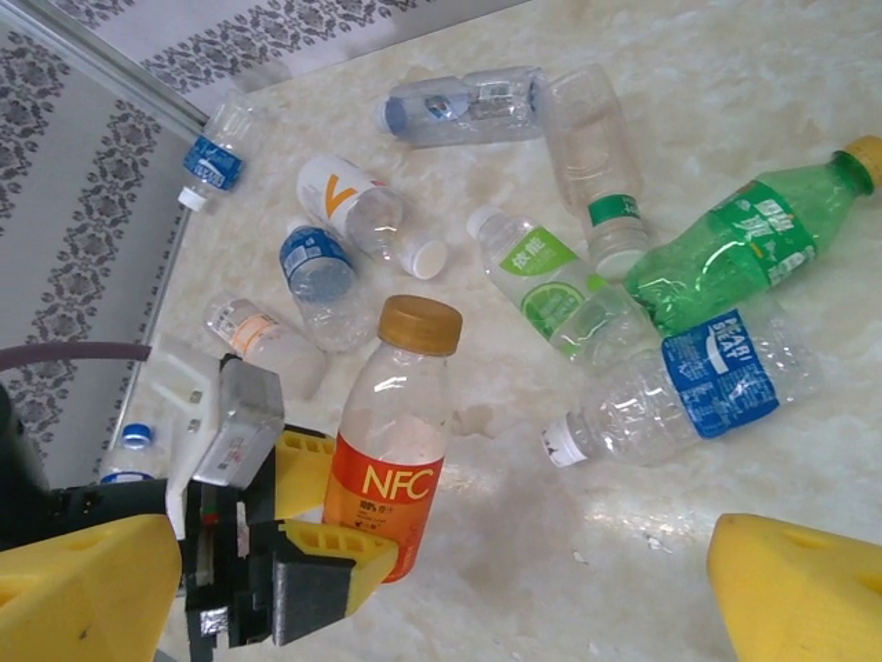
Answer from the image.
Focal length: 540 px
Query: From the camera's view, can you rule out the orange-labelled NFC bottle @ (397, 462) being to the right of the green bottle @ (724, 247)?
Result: yes
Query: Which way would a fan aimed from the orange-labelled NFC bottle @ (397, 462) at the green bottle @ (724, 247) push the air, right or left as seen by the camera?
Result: right
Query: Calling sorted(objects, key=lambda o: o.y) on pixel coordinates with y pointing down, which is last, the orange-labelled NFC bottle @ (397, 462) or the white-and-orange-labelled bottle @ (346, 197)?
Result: the orange-labelled NFC bottle
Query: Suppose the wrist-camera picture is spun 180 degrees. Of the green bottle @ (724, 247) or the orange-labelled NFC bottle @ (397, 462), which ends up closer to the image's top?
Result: the orange-labelled NFC bottle
